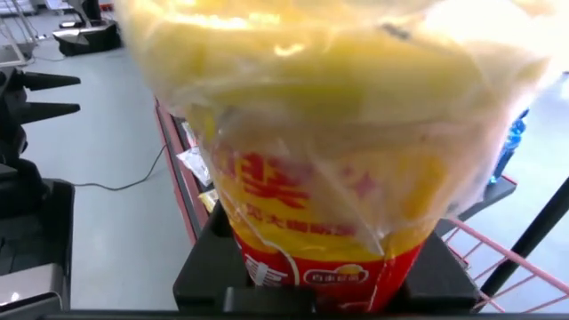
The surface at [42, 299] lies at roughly 0.396 m from the camera.
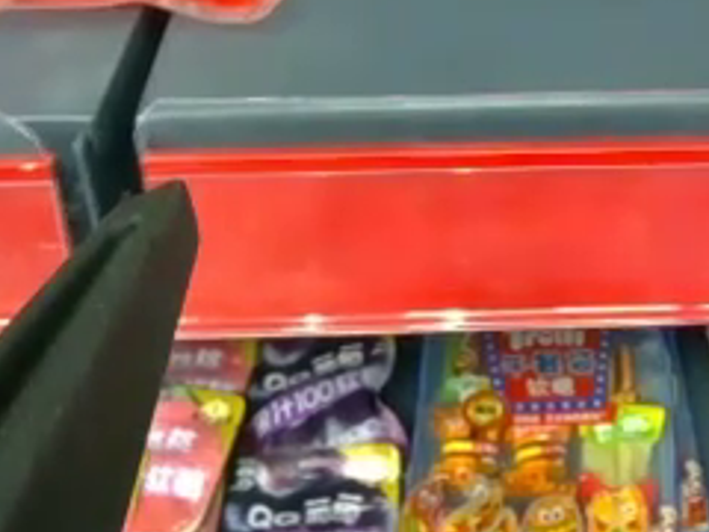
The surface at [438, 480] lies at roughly 0.466 m from the camera.
